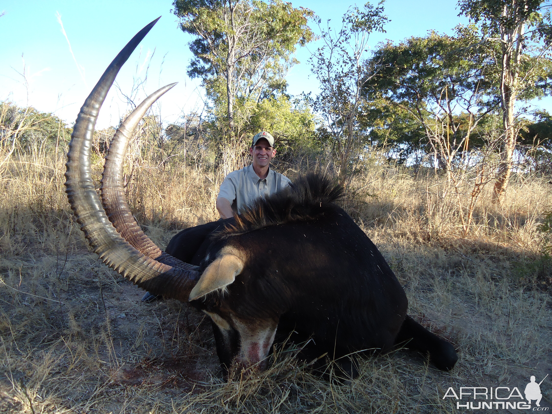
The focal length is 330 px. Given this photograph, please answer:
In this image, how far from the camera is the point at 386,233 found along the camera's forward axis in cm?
577

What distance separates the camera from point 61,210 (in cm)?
543

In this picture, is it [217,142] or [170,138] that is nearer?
[170,138]

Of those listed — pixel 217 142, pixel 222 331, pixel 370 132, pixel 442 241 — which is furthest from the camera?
pixel 370 132

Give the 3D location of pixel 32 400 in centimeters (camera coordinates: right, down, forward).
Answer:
(-140, 111, 188)

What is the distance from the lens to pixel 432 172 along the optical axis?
904cm

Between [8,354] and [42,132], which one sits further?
[42,132]

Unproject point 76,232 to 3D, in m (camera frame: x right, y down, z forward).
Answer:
(-2.99, 0.38, 4.93)

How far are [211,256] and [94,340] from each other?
1374 millimetres

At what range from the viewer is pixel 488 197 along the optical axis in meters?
7.05

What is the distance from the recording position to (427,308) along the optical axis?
3453 mm

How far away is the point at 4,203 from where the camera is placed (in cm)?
504

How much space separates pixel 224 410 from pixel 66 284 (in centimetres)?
245

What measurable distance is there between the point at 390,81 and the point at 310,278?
14.7m

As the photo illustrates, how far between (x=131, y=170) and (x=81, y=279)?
8.36ft

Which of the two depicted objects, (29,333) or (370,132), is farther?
(370,132)

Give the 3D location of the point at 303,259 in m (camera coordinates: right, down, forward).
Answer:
(0.17, 0.34, 2.11)

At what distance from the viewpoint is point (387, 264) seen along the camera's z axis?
2654 mm

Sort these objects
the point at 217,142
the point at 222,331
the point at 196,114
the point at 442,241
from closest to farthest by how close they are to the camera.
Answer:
the point at 222,331
the point at 442,241
the point at 196,114
the point at 217,142

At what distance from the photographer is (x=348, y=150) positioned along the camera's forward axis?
6691 millimetres

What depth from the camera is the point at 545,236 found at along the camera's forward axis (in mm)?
4703

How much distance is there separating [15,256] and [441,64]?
48.6ft

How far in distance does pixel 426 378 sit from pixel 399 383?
27 centimetres
